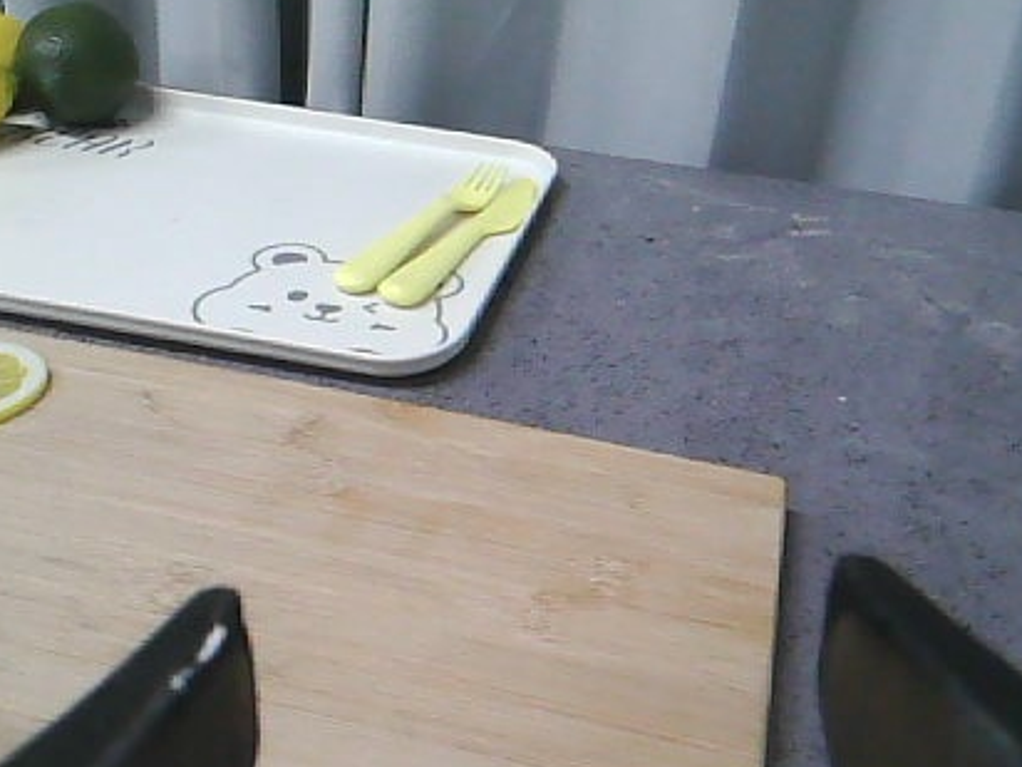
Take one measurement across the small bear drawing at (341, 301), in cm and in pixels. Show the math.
Physical size ≈ 10.0 cm
Endpoints: (235, 280), (442, 321)
Size in the image = √((442 - 235)² + (321 - 280)²) = 211 px
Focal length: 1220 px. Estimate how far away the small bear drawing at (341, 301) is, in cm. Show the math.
Distance = focal length · physical size / size in the image = 1220 · 10.0 / 211 = 57.8 cm
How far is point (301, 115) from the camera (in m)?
0.738
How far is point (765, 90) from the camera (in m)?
0.741
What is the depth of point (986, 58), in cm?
70.7
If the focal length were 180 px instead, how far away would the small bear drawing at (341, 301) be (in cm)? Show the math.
Distance = focal length · physical size / size in the image = 180 · 10.0 / 211 = 8.5 cm
